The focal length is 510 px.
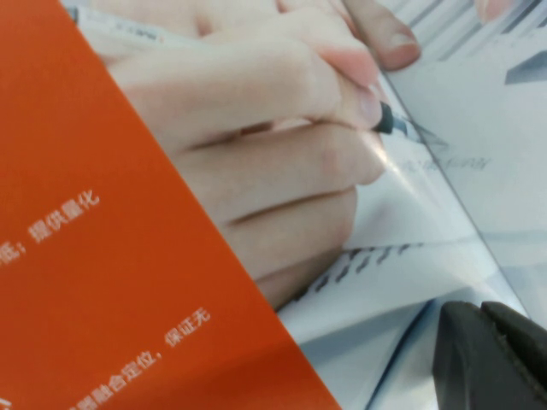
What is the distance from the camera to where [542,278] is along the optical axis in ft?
0.380

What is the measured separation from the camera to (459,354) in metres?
0.092

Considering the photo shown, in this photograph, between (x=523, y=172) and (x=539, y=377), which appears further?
(x=523, y=172)

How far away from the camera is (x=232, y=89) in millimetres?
84

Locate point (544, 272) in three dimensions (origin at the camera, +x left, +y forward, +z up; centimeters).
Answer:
(-6.1, 11.6, -1.4)

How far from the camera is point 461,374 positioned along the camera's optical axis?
9.0 centimetres

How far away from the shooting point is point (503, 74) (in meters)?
0.109

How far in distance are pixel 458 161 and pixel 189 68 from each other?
0.194ft

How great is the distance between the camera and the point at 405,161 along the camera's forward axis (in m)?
0.105

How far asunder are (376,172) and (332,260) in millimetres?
20

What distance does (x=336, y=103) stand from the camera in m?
0.097

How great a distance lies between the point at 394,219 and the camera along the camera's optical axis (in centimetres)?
10.6

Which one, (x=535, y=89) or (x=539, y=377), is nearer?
(x=539, y=377)

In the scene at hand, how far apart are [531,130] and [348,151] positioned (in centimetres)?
4.3

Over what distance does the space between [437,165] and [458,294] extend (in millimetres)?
28

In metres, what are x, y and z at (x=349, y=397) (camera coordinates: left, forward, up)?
(-0.016, 0.106, -0.038)
